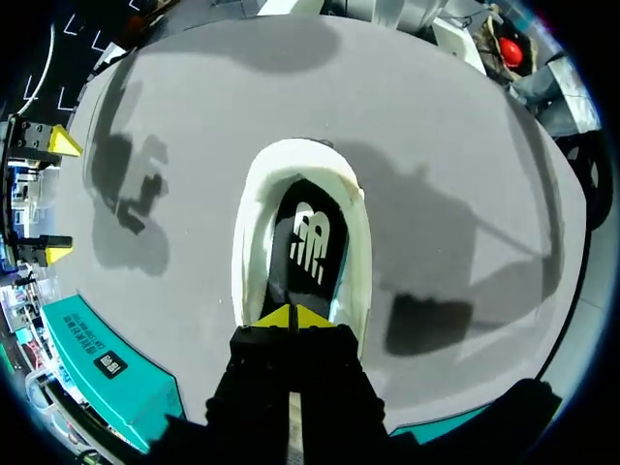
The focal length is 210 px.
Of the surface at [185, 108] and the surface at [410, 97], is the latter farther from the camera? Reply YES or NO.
NO.
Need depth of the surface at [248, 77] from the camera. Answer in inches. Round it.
Depth: 8 inches.
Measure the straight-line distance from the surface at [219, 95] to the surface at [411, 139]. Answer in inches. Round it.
~9 inches
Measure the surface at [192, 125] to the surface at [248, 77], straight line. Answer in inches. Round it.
Around 4 inches, point to point.
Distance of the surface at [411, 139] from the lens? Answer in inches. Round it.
Its depth is about 7 inches.
